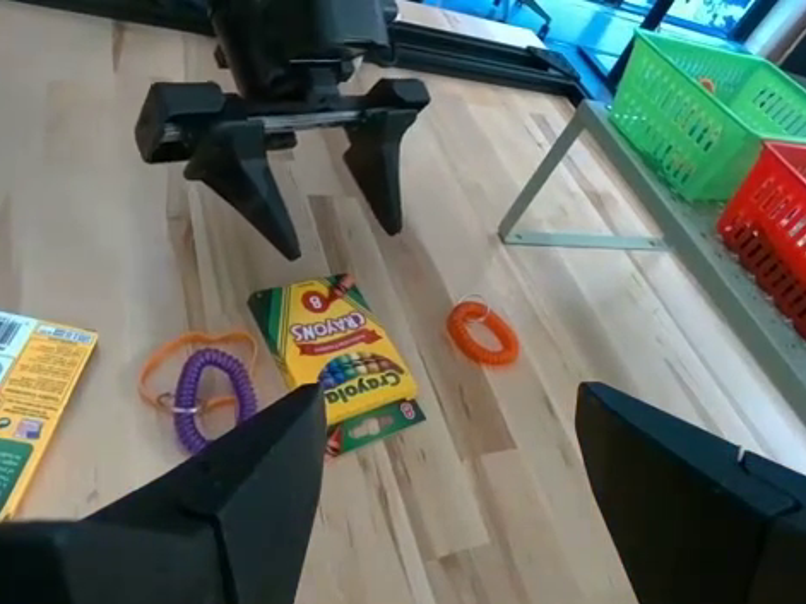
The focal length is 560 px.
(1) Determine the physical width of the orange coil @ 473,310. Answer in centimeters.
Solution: 5.6 centimeters.
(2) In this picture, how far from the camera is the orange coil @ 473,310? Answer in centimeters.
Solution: 40.7 centimeters.
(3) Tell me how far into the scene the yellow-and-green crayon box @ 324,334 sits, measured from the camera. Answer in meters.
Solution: 0.341 meters.
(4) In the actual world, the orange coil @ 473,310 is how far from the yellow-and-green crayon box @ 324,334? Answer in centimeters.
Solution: 11.9 centimeters.
